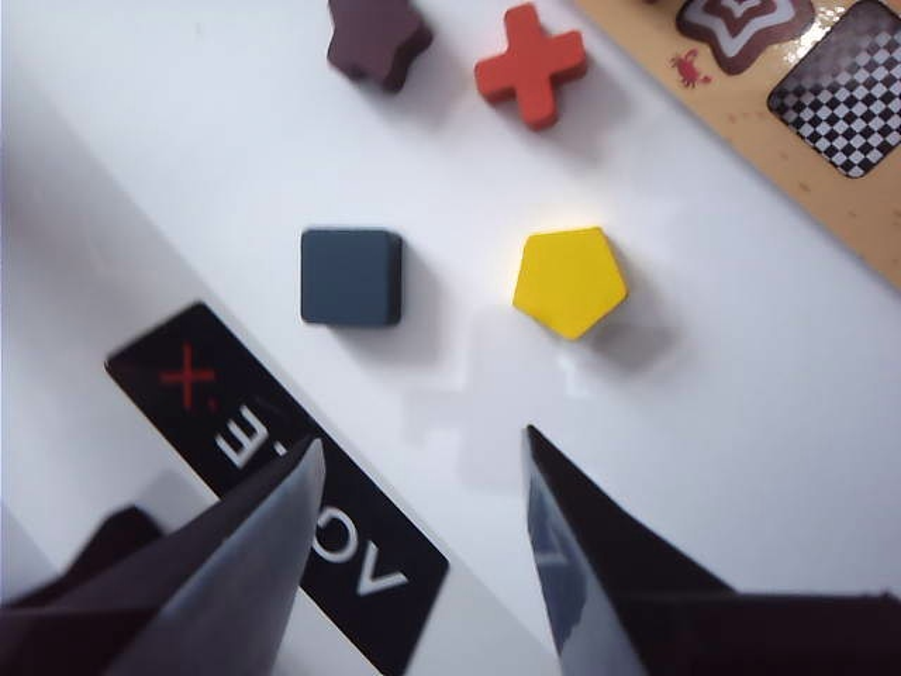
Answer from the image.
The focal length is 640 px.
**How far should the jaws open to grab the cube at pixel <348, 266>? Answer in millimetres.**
34 millimetres

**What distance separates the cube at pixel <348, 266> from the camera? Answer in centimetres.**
21.5 centimetres

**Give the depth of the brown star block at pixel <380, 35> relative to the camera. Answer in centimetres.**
20.8 centimetres

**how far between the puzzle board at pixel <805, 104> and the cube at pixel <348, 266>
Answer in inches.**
5.7 inches

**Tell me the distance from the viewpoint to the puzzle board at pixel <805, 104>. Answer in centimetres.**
18.1 centimetres

